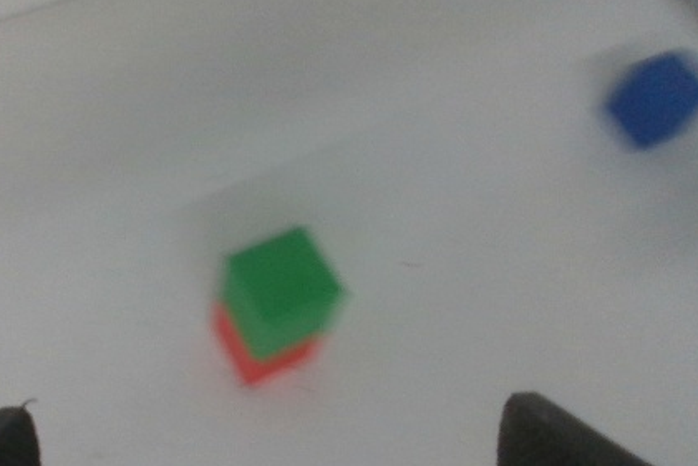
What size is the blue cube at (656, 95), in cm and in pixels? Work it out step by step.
Real size ≈ 6.1 cm
Opposite edges: (632, 66), (684, 128)
Size in pixels = √((684 − 632)² + (128 − 66)²) = 81 px
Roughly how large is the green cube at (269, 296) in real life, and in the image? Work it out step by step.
Real size ≈ 6.1 cm
Opposite edges: (232, 316), (328, 267)
Size in pixels = √((328 − 232)² + (316 − 267)²) = 108 px
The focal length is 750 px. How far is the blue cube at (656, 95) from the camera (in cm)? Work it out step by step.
Depth = focal length × real size ÷ size in pixels = 750 × 6.1 ÷ 81 = 56.5 cm
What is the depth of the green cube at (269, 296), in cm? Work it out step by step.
Depth = focal length × real size ÷ size in pixels = 750 × 6.1 ÷ 108 = 42.4 cm
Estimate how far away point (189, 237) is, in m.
0.53
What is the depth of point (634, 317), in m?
0.53
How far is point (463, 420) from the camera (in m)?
0.48
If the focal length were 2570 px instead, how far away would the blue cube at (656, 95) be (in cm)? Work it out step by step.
Depth = focal length × real size ÷ size in pixels = 2570 × 6.1 ÷ 81 = 193.5 cm
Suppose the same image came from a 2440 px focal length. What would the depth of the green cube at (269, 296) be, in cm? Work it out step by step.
Depth = focal length × real size ÷ size in pixels = 2440 × 6.1 ÷ 108 = 137.8 cm
